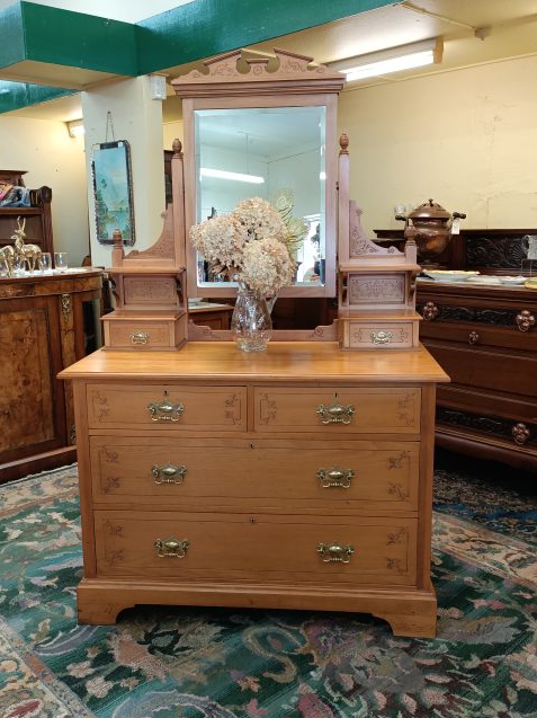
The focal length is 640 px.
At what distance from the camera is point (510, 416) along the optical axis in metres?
3.48

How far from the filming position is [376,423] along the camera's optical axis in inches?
89.1

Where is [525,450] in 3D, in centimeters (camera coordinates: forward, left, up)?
(342, -135, -48)

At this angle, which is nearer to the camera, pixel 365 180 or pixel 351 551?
pixel 351 551

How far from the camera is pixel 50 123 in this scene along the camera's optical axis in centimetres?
707

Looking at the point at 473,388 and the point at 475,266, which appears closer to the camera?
the point at 473,388

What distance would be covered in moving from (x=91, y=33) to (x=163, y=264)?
8.82ft

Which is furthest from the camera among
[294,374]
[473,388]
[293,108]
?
[473,388]

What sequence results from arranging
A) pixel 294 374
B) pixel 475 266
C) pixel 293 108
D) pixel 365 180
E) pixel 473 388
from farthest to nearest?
1. pixel 365 180
2. pixel 475 266
3. pixel 473 388
4. pixel 293 108
5. pixel 294 374

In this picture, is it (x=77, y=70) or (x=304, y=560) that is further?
(x=77, y=70)

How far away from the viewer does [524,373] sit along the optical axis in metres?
3.39

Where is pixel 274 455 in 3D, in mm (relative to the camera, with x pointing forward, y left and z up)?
(2317, -20, -348)

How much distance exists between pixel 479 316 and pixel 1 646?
2.77 m

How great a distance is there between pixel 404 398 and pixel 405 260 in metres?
0.67

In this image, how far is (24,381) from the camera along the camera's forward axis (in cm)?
388

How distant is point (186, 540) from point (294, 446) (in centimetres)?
55

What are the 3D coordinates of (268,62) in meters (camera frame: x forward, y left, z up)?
(2.65, 0.00, 1.24)

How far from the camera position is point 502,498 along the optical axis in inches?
140

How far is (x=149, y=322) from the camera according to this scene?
259cm

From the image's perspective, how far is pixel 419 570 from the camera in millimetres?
2344

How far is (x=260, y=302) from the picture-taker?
101 inches

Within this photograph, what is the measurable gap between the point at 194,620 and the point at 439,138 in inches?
153

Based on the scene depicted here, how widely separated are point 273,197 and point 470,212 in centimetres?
250
